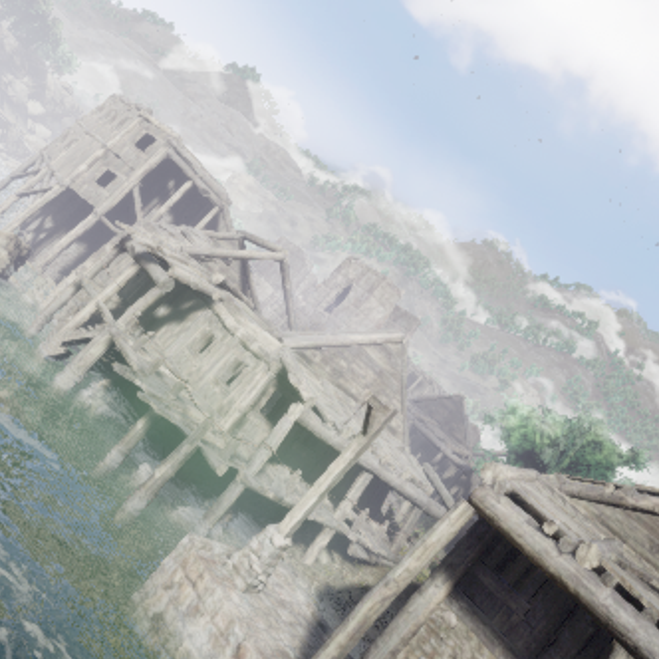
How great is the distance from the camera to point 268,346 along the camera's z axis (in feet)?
70.2

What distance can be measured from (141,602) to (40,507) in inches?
118

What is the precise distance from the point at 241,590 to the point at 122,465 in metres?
7.21

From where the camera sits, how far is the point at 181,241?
1180 inches

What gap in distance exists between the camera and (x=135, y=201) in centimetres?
3554

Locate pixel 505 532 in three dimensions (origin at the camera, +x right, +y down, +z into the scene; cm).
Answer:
(330, 368, 1206)

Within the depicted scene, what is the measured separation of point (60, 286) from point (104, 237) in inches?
288

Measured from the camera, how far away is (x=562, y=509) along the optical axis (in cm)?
1348

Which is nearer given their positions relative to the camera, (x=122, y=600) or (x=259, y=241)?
(x=122, y=600)

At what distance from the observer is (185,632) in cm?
1335

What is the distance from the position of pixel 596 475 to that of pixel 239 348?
2238 centimetres

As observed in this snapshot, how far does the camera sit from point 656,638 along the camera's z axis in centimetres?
1038

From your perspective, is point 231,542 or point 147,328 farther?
point 147,328

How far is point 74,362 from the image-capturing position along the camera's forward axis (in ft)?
73.8

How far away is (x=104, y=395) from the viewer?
76.8 ft

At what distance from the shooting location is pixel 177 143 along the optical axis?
115 ft

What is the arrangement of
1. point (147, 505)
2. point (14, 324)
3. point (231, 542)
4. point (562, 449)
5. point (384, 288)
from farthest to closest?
1. point (384, 288)
2. point (562, 449)
3. point (14, 324)
4. point (231, 542)
5. point (147, 505)

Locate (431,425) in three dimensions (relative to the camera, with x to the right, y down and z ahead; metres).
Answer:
(8.09, 7.12, 49.72)

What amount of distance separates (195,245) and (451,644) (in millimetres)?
20672

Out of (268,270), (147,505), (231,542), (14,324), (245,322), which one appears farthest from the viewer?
(268,270)

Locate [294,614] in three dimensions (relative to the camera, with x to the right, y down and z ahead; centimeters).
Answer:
(-66, 625, 1543)

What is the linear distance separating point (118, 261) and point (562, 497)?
909 inches

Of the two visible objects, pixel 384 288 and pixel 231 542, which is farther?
pixel 384 288
